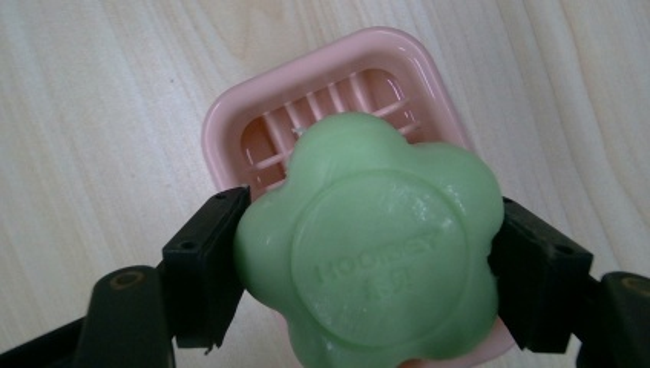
Question: Does the photo show a green flower-shaped soap bar?
Answer: yep

